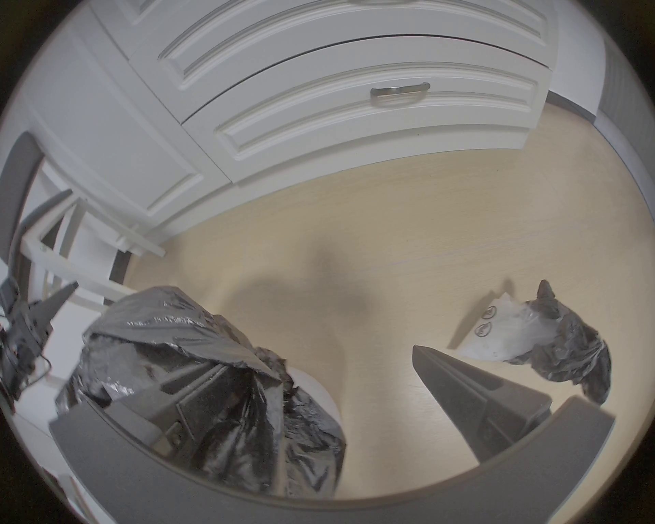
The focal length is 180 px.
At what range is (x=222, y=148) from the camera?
0.969 feet

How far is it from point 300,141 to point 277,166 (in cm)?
8.6

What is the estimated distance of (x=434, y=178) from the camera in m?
0.32

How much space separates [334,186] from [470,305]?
35.6 centimetres

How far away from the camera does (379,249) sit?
301mm

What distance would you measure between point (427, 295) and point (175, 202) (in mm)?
648

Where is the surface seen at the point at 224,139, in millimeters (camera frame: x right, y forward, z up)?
(-204, 278, 246)

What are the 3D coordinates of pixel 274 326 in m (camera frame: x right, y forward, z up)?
(-0.095, 0.301, -0.115)

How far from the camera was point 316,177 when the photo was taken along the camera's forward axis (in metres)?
0.41

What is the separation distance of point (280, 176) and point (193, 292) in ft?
1.24

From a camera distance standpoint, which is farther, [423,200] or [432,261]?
[423,200]

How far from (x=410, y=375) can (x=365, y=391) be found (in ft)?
0.23

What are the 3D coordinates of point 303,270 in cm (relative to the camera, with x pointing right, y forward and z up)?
(-4.5, 32.9, -1.4)

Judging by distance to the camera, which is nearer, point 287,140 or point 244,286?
point 287,140

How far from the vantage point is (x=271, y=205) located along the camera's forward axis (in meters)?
0.43

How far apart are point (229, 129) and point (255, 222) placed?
22.2 centimetres

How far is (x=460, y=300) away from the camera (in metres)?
0.23

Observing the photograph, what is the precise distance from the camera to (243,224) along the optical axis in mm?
432

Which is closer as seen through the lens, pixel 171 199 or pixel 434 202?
pixel 434 202

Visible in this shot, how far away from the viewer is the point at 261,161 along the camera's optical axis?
34.1cm

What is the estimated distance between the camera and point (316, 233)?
13.87 inches
